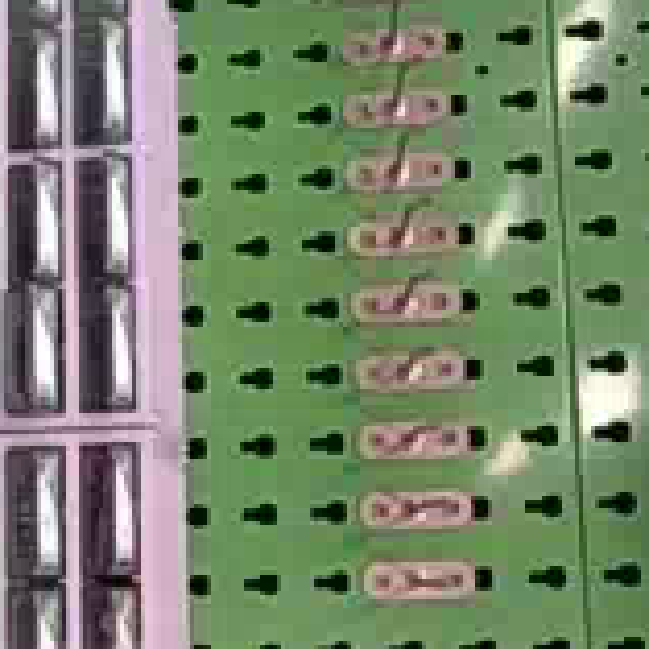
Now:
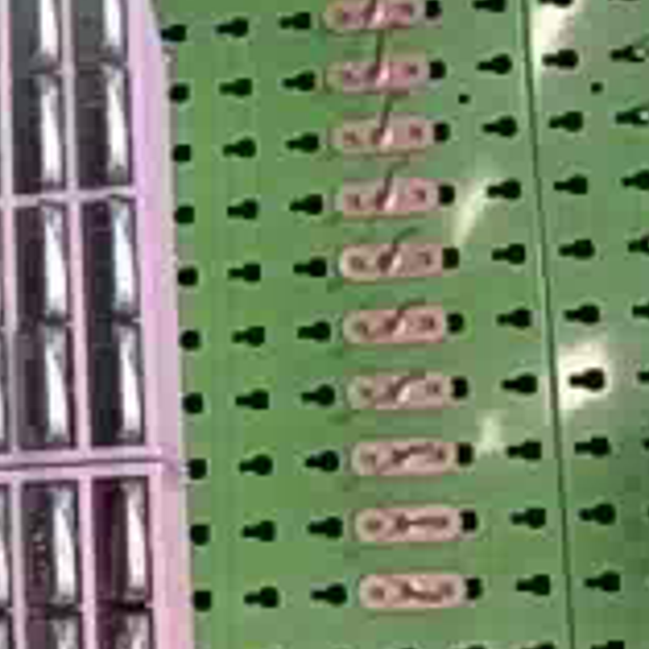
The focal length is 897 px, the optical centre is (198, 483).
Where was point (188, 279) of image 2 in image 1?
[192, 253]
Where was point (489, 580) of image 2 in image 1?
[501, 570]
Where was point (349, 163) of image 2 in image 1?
[361, 136]
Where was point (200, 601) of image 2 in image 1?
[197, 585]
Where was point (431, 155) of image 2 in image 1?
[447, 128]
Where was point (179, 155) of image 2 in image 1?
[185, 126]
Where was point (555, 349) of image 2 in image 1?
[574, 330]
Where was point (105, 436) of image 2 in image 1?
[95, 403]
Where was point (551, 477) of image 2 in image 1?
[568, 463]
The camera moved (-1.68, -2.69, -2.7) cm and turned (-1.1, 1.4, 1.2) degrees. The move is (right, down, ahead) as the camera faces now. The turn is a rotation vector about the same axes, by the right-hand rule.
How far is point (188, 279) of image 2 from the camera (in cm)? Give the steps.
Same point in image 1: (192, 253)
Lens distortion: small
Corrected for the turn = (192, 253) rotated by (1.1, -1.4, -1.2) degrees = (165, 235)
Disparity in y = 235 - 279 = -44 px
Pixels from centre = 235 - 483 = -248 px
Depth = (focal length * move down - pixels from centre * move ahead) / disparity = (897 * (-2.69) - (-248) * (-2.7)) / (-44) = (-2412.93 - 669.6) / (-44) = -3082.53 / (-44) = 70.1 cm
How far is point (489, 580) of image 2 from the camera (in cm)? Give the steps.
Same point in image 1: (501, 570)
Lens distortion: small
Corrected for the turn = (501, 570) rotated by (1.1, -1.4, -1.2) degrees = (478, 546)
Disparity in y = 546 - 580 = -34 px
Pixels from centre = 546 - 483 = 63 px
Depth = (focal length * move down - pixels from centre * move ahead) / disparity = (897 * (-2.69) - 63 * (-2.7)) / (-34) = (-2412.93 - (-170.1)) / (-34) = -2242.83 / (-34) = 66.0 cm
